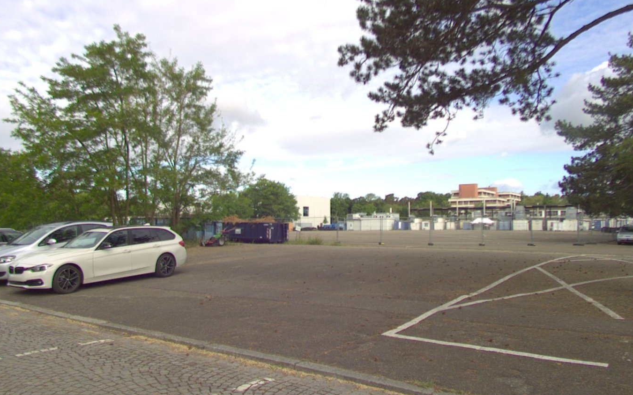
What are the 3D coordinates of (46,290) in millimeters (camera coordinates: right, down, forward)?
(-6055, 2024, 10039)

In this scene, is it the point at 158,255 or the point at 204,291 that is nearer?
the point at 204,291

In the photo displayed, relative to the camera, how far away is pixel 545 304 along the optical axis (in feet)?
26.8

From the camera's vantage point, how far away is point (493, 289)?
9.73 metres

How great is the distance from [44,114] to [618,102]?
4192cm

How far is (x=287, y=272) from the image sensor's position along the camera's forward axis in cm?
1337

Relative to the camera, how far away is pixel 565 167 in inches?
1629

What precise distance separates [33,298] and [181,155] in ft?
58.9

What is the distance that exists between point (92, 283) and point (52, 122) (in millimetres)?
11687

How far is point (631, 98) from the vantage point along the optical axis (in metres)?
40.7

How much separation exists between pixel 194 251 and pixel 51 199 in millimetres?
6705

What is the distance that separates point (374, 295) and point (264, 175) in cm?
1683

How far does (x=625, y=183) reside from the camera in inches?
1808

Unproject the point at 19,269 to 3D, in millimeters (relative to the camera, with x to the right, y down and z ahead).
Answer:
(-6711, 1572, 10092)

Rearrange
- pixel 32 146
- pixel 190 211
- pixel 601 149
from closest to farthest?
pixel 32 146
pixel 190 211
pixel 601 149

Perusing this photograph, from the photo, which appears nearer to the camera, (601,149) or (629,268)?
(629,268)

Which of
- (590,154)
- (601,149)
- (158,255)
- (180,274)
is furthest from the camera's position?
(590,154)

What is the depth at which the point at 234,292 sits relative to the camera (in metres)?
9.89

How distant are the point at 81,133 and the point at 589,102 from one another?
4367cm

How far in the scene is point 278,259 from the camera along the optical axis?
1695 cm

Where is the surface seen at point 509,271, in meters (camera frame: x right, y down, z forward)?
(5.06, 1.90, 12.60)

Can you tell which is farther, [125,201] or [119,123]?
[125,201]

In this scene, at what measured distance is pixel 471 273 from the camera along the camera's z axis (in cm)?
1227
